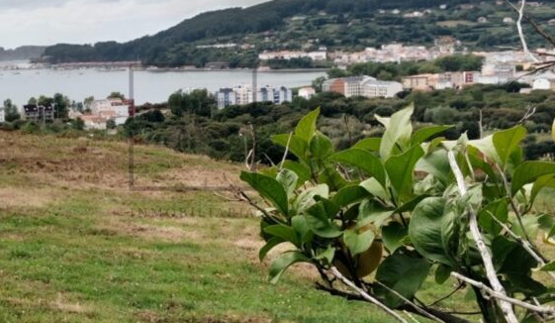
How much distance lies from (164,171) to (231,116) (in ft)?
55.1

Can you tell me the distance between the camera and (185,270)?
959 cm

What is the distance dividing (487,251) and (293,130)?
0.51 meters

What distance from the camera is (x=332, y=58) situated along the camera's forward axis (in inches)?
976

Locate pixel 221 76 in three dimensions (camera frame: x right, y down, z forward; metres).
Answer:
(-1.36, -2.02, 17.34)

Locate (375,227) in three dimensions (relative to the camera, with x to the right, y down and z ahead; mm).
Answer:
(119, 81, 926)

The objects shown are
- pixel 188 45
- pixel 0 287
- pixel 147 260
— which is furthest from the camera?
pixel 188 45

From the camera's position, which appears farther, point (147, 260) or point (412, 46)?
point (412, 46)

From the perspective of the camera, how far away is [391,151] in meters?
1.00

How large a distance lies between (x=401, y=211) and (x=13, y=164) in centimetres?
1744

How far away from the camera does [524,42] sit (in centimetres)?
87

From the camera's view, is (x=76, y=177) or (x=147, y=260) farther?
(x=76, y=177)

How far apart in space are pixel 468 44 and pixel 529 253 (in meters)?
21.4

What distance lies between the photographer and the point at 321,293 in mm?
9342

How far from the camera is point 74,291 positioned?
24.7ft

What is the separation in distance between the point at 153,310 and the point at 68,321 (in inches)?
50.4

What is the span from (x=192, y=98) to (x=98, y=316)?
7.36 meters

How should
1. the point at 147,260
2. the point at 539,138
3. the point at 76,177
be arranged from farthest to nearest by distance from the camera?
the point at 76,177
the point at 147,260
the point at 539,138

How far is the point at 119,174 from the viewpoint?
1851 centimetres

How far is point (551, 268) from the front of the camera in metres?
0.61

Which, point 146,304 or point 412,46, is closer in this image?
point 146,304

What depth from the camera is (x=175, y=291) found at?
8.24 meters

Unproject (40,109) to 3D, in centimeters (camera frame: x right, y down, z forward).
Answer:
(-945, -206, 2823)
